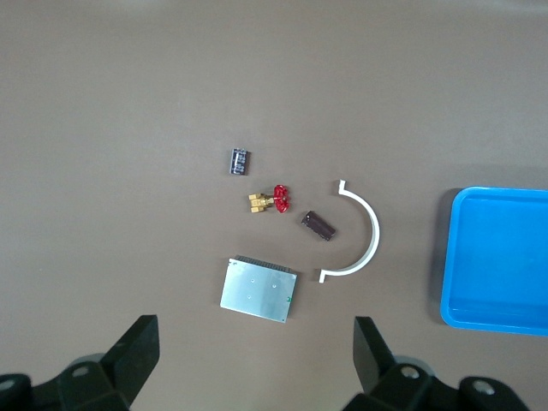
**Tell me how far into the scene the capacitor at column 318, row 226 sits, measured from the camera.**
61.9 centimeters

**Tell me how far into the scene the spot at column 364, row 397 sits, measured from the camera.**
8.6 centimeters

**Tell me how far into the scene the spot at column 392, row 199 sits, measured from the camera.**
62.4 centimeters

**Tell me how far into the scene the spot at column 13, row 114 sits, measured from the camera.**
66.7 centimeters

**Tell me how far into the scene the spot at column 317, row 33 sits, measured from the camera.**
60.4 centimeters

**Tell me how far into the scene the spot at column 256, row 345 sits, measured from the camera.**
67.6 centimeters

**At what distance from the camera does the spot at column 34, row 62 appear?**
65.2 centimeters

